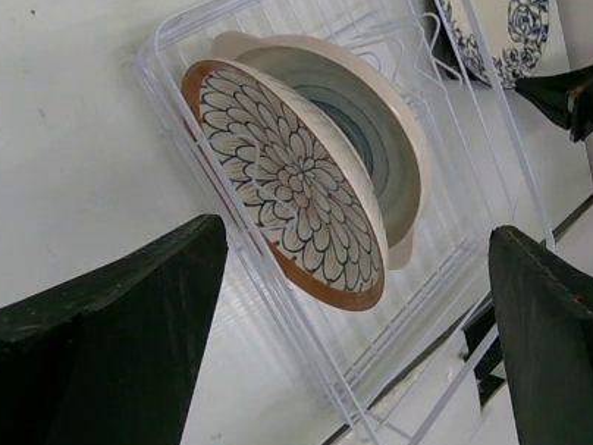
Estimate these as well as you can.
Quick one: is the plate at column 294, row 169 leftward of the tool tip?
yes
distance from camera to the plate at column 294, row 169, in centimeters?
41.9 cm
